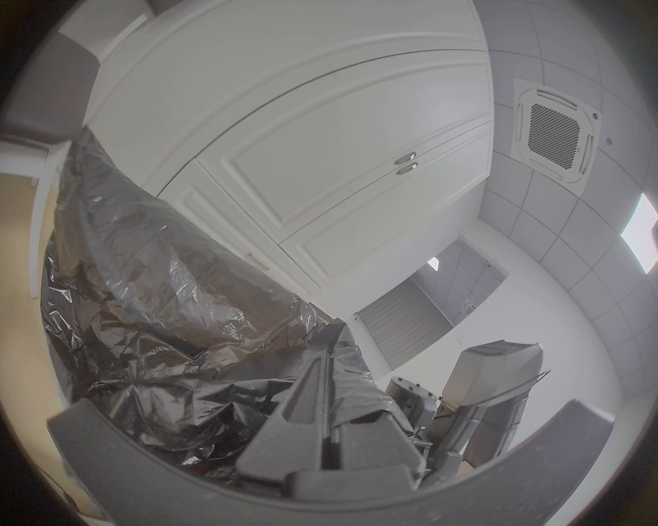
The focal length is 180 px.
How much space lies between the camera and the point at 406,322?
593.0 centimetres

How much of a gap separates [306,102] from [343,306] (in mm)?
2239

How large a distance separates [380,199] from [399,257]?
5.127ft

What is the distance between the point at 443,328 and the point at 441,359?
183.08 inches

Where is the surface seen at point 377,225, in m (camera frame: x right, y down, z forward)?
(0.222, -0.175, 0.786)

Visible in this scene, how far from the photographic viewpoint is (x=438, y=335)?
5.167 meters

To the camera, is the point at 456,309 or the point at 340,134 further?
the point at 456,309

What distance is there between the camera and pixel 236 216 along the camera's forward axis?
19.99 inches

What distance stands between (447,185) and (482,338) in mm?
1854

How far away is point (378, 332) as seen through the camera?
6.174m

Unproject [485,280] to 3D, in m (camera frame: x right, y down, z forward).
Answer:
(3.180, 0.329, 2.850)

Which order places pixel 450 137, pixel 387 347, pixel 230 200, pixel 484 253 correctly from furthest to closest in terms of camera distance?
pixel 387 347
pixel 484 253
pixel 450 137
pixel 230 200

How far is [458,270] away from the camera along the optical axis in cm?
362.4

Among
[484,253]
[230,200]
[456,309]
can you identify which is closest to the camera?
[230,200]

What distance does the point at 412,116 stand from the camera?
489 mm

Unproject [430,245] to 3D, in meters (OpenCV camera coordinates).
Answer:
(1.389, -0.249, 2.201)

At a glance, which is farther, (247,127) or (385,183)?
(385,183)

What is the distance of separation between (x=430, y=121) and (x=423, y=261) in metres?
2.152

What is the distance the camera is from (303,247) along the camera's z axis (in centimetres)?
70.7

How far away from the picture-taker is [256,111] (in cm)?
34.7

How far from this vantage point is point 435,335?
17.283 ft

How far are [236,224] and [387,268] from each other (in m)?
1.948

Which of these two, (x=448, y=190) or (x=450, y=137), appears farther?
(x=448, y=190)
